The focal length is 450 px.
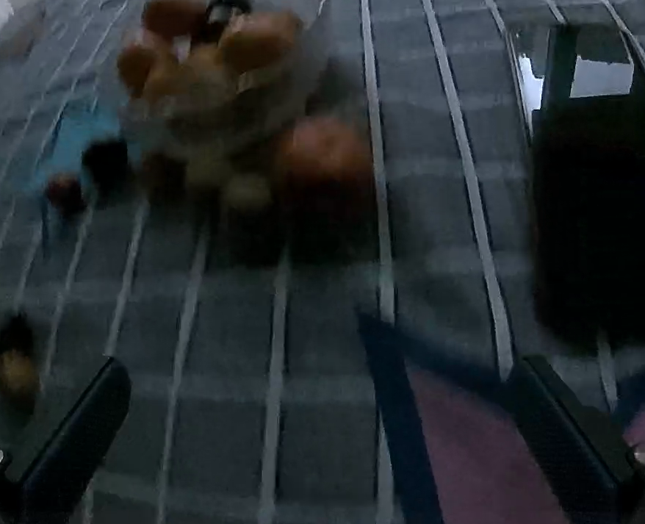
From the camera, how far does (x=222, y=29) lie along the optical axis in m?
0.203

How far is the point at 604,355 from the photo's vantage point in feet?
0.425

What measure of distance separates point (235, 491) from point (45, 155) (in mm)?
252

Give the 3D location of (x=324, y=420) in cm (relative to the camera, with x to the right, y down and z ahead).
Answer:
(0.1, 5.3, 14.5)

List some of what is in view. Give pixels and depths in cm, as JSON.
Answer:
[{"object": "fruit bowl", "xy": [226, 76], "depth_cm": 17.0}]

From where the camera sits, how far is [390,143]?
18.5 cm

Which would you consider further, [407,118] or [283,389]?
[407,118]

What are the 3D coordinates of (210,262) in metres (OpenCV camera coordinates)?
(-0.047, 0.001, 0.185)

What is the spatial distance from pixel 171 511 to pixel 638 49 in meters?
0.314

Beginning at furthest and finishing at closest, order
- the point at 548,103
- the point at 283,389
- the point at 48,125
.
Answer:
the point at 48,125
the point at 548,103
the point at 283,389

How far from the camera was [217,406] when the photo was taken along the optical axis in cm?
15.5

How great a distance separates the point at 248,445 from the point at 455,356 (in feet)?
0.249

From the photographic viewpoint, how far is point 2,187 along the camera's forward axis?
0.260 metres

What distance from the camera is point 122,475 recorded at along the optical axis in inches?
5.87

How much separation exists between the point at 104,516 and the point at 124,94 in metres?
0.194

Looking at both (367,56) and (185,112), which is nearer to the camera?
(185,112)

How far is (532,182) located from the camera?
0.529 ft

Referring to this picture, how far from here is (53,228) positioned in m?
0.223
